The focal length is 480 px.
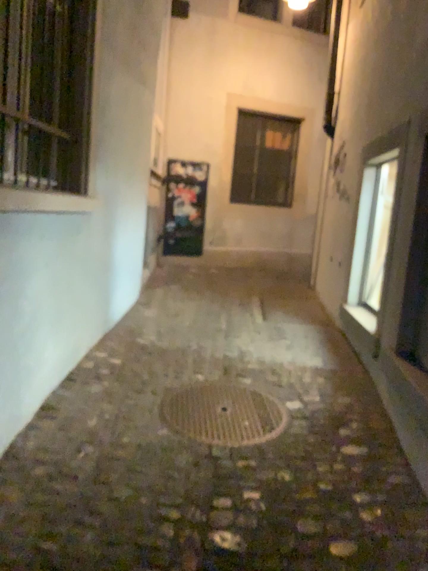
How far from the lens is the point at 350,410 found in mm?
2676

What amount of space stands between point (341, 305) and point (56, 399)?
2.69 meters

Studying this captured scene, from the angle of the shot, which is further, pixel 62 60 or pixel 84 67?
pixel 84 67

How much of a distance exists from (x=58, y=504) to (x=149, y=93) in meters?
3.56

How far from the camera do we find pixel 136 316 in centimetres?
409

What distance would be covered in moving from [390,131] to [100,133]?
1.87 metres

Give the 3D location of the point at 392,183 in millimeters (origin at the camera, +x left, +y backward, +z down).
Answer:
(-1101, -2965, -592)

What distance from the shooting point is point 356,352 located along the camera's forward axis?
11.4 feet

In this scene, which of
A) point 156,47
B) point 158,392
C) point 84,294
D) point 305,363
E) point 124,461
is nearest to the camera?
point 124,461

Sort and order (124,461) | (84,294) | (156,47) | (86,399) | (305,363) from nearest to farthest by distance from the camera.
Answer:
(124,461) → (86,399) → (84,294) → (305,363) → (156,47)

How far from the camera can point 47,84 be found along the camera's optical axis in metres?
2.48

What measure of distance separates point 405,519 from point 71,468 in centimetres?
132

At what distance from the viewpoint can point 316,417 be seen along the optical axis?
2.60m

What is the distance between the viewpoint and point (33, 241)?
7.60 ft

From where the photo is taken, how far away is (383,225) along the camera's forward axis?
3203 mm

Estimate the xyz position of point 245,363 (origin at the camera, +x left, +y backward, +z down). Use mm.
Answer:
(-220, -3316, 579)

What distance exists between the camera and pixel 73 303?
2938mm

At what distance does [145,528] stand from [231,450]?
64 cm

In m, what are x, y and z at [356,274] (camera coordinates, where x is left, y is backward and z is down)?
(-1.16, -3.92, -0.04)

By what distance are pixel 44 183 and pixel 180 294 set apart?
8.78ft

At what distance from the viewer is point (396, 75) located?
9.91ft

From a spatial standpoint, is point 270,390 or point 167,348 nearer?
point 270,390

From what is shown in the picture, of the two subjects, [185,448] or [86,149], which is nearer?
[185,448]
